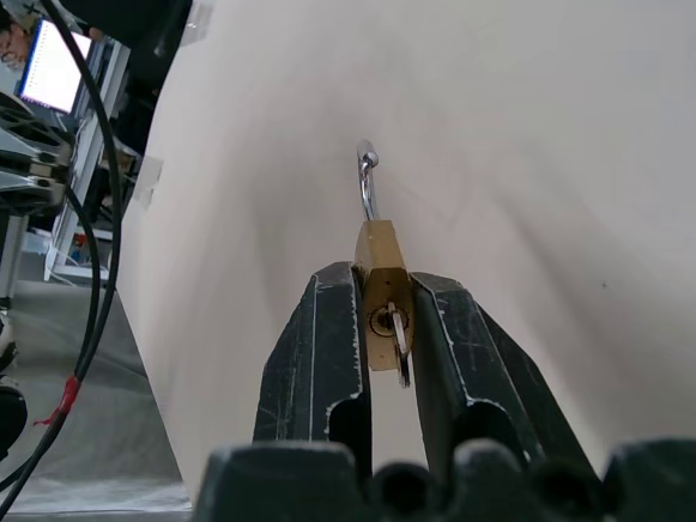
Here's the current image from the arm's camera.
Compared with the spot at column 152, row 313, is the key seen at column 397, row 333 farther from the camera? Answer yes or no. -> No.
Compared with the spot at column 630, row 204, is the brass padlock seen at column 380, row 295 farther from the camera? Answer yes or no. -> No.
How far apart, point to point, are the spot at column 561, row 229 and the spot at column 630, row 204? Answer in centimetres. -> 1.8 centimetres.
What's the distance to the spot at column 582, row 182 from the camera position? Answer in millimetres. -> 130 millimetres.
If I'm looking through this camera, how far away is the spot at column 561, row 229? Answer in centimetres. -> 13.2 centimetres.
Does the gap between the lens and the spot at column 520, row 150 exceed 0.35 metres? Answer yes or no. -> No.
